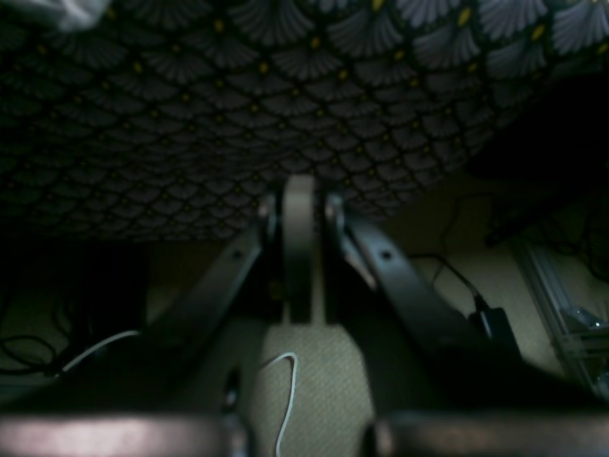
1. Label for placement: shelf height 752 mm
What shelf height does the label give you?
The label gives a shelf height of 752 mm.
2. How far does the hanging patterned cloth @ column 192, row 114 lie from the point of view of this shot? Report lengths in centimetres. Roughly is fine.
20 centimeters
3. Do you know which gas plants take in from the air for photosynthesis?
Plants take in carbon dioxide for photosynthesis.
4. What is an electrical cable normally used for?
Carrying power or signals.
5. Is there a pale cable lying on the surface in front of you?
Yes, there is.
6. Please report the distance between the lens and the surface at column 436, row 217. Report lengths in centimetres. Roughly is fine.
99 centimeters
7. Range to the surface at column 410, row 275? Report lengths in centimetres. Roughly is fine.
7 centimeters
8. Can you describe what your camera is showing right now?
It's a dim view past a dark, blurry gripper, with a fan-patterned fabric across the top and cables lying on a plain surface below.
